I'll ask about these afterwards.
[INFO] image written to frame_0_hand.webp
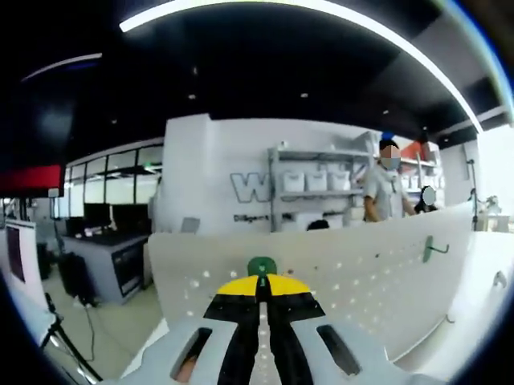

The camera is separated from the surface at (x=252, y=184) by 2.6 meters.
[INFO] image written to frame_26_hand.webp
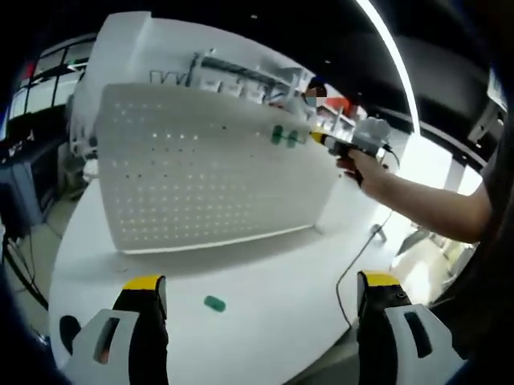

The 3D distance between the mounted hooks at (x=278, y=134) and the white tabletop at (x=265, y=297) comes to 0.4 meters.
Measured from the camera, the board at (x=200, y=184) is 0.3 meters away.
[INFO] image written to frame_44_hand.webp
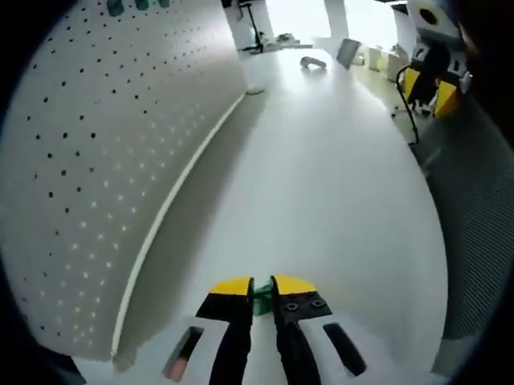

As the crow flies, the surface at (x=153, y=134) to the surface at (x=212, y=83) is 0.2 meters.
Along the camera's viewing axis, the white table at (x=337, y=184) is 0.2 meters out.
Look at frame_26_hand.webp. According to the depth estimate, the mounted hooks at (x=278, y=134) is 0.4 meters from the camera.
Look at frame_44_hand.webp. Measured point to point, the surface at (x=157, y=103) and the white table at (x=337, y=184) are 0.3 meters apart.
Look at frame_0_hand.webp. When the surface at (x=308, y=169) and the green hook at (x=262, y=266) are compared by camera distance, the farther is the surface at (x=308, y=169).
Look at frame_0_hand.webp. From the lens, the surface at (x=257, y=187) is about 2.6 meters away.
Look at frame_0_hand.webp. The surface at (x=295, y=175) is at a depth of 2.0 meters.
